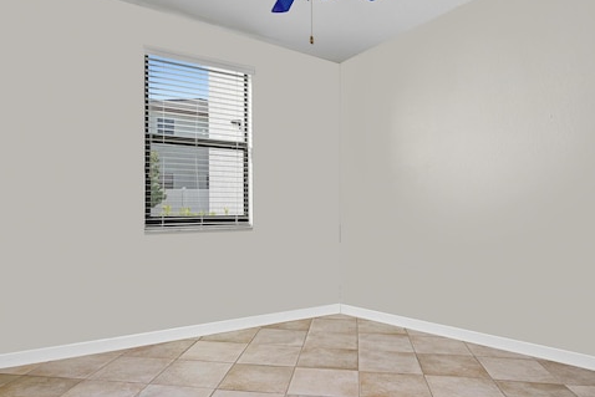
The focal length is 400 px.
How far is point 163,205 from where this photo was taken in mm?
3062

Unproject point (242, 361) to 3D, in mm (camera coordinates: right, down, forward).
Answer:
(-362, 1069, 2585)

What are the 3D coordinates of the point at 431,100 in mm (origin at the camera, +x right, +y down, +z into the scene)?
(1093, -800, 3281)

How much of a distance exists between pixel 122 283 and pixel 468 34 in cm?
314

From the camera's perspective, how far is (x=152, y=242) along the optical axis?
2952 millimetres

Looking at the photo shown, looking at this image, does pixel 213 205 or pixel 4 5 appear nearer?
pixel 4 5

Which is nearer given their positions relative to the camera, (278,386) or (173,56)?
(278,386)

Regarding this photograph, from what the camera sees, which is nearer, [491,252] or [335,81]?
[491,252]

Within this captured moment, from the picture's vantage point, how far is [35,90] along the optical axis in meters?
2.54

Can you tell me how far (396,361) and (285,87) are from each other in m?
2.46

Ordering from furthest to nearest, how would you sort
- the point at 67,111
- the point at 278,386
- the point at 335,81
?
the point at 335,81
the point at 67,111
the point at 278,386

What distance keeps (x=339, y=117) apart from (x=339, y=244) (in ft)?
4.13

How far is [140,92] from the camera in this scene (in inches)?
115

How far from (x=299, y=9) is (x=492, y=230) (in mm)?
2240

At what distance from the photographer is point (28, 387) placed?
215 centimetres

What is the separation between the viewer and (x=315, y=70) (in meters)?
3.85

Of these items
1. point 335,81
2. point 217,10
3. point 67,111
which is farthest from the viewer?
point 335,81

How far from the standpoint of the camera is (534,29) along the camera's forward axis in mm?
2710

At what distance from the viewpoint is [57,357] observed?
256 cm

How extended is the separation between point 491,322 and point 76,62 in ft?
11.1

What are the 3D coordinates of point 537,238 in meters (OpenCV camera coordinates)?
(1.59, 0.27, 2.64)

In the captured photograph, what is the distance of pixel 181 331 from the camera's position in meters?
3.03

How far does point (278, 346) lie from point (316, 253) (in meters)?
1.13
